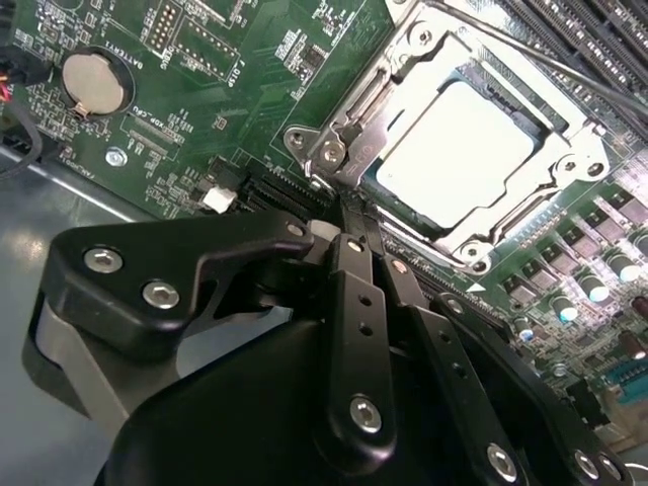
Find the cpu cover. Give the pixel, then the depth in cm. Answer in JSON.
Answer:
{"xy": [583, 152], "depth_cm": 13.9}

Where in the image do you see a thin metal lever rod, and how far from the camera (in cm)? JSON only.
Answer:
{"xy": [547, 62], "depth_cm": 12.5}

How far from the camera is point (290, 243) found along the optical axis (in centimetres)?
10.5

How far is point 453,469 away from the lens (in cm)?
6.5

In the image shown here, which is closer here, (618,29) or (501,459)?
(501,459)

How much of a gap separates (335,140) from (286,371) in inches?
3.49

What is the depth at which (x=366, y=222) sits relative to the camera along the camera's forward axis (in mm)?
144

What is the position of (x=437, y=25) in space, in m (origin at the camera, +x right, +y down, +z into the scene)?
(0.035, -0.064, 0.119)

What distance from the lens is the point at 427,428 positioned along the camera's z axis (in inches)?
2.89

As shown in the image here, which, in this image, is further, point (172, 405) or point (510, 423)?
point (510, 423)

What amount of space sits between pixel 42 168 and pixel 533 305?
0.696 ft

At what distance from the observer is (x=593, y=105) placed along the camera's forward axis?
0.133 metres

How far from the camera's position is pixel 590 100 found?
13.2cm

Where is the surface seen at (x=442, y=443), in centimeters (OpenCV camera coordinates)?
(2.1, 3.6, 7.0)

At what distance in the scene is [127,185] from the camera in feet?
0.521

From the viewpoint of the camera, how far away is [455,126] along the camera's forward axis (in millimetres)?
132

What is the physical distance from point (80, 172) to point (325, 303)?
4.80 inches

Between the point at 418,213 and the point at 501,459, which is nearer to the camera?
the point at 501,459

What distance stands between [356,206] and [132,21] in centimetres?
9.5
